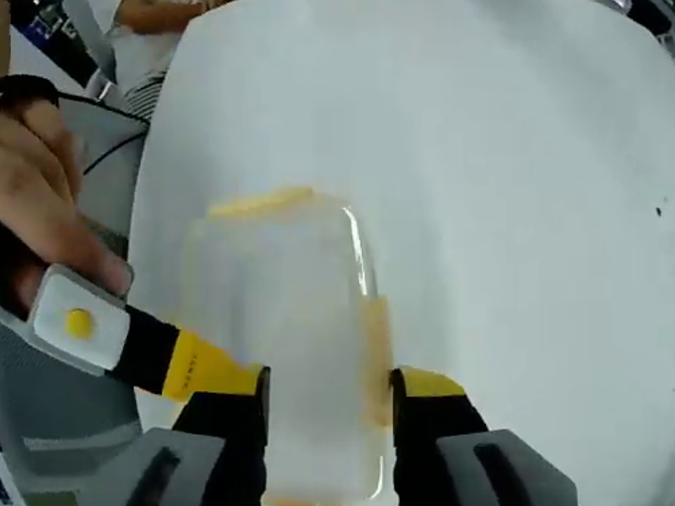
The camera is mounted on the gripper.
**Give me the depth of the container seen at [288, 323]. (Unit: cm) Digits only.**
20

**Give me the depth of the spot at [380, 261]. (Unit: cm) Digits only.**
20

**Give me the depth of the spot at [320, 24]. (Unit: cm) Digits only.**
27

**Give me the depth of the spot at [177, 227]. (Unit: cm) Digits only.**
24

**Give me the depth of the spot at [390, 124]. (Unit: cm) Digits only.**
22

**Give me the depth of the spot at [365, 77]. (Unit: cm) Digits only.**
24

